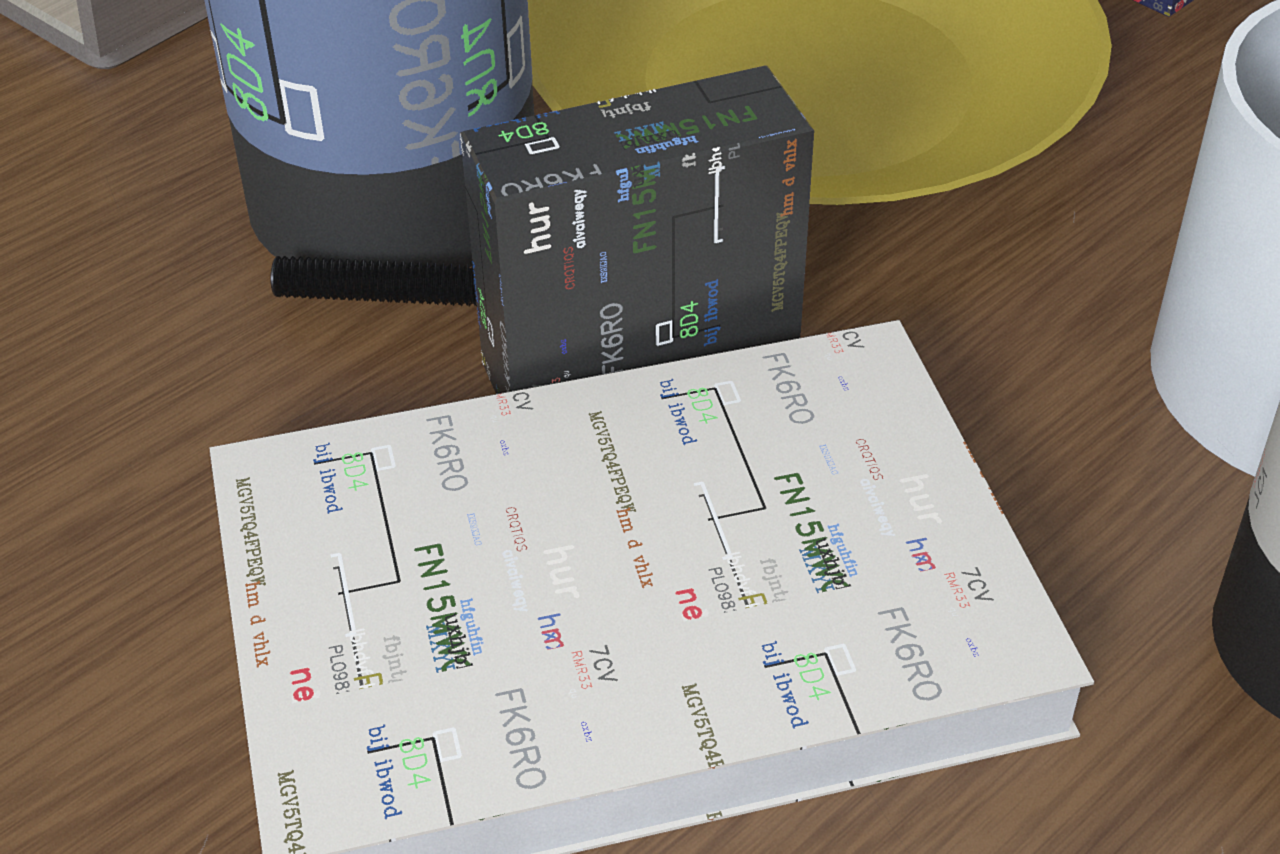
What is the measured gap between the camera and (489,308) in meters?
0.473

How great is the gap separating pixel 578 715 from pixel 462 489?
73 mm

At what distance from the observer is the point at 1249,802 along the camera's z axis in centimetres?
40.4

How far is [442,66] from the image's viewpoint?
48.5 cm

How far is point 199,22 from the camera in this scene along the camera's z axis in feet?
2.063

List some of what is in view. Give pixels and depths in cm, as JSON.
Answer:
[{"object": "box", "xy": [639, 229], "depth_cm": 45.2}]

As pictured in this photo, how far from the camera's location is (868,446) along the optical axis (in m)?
0.454

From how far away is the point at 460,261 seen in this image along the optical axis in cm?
53.2

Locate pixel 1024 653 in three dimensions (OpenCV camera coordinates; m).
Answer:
(0.085, 0.050, 0.408)

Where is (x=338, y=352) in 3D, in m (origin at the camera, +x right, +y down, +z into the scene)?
(-0.083, -0.021, 0.511)

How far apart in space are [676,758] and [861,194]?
0.647 feet

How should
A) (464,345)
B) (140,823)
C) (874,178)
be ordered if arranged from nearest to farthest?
(140,823)
(464,345)
(874,178)

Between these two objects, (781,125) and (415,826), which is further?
(781,125)

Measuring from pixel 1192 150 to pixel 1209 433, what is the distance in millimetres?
131

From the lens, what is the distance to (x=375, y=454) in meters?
0.454

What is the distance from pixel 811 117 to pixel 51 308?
0.236 metres

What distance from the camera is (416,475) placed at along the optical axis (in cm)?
44.9

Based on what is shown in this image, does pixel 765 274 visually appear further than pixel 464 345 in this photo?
No
